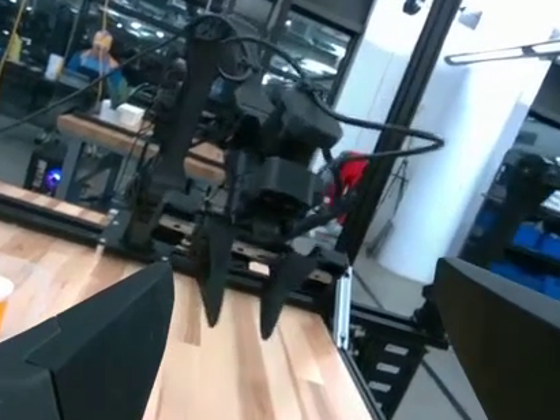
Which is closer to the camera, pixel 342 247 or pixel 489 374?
pixel 489 374

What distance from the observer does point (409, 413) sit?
8.196 feet

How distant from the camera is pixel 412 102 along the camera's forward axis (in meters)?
0.797

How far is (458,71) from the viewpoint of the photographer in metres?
4.473

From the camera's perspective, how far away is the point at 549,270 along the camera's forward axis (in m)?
5.165

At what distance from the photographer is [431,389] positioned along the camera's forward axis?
114.47 inches

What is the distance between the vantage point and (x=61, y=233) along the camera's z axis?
2.417ft

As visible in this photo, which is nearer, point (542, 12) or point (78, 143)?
point (78, 143)

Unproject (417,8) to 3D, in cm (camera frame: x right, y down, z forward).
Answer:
(145.2, -212.8, 467.2)

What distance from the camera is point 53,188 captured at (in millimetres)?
2396

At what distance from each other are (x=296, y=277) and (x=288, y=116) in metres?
0.150

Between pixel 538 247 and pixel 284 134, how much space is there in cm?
554.5

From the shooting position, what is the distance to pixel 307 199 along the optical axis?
1.269 feet

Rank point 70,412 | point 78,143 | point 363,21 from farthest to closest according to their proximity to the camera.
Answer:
point 363,21, point 78,143, point 70,412

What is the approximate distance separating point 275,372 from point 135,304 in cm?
55.8

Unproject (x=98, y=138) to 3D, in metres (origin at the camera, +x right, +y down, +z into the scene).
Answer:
(-0.822, -0.324, 1.960)

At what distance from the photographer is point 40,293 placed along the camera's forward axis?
55.5cm

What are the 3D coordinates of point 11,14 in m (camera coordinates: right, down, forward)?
(-2.362, -1.720, 3.725)

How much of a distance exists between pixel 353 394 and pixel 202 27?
562 mm

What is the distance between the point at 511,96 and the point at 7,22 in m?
4.693

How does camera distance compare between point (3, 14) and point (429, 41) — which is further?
point (3, 14)

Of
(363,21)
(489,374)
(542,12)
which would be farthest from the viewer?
(363,21)

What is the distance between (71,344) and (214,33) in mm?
631
